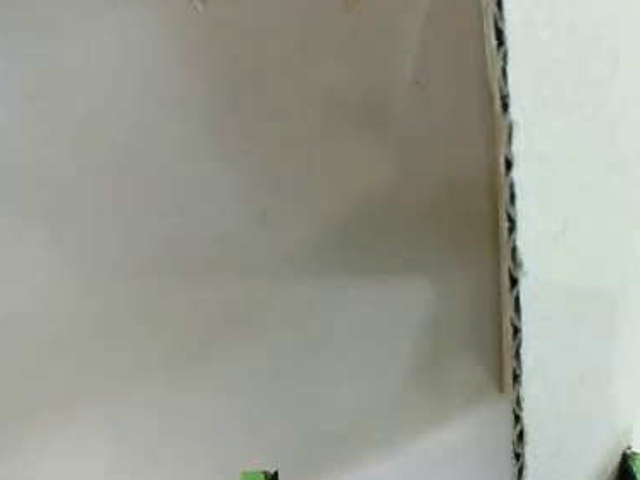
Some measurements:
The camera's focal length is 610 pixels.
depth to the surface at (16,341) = 8 in
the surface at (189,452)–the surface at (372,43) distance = 7 in
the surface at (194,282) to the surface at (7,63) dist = 4 in
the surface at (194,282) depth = 9 in
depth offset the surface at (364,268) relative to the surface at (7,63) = 3 in
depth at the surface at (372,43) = 9 in
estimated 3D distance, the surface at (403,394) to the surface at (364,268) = 3 in
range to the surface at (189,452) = 9 in
